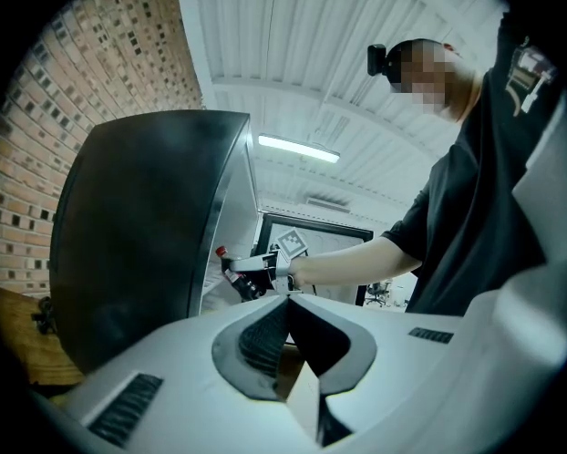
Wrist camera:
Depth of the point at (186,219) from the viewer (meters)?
Somewhere near 0.10 m.
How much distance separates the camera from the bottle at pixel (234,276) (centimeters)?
Its depth is about 33 cm.
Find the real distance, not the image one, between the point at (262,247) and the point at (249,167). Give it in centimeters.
They're about 32 cm apart.
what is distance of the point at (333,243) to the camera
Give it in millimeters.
Close to 494 mm.
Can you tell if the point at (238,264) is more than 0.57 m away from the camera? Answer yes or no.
No
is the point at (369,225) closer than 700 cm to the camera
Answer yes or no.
Yes
